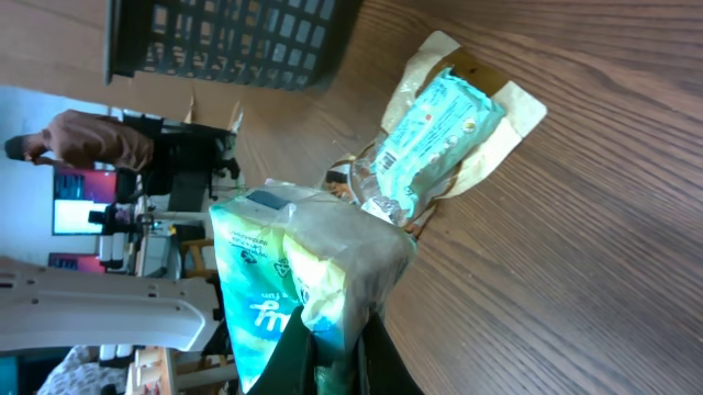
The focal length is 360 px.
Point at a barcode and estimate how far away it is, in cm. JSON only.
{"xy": [389, 159], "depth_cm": 33.3}
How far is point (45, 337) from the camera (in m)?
0.309
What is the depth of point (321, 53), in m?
0.482
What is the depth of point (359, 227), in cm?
9.5
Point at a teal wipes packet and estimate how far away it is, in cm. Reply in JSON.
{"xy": [453, 116], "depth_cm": 29.5}
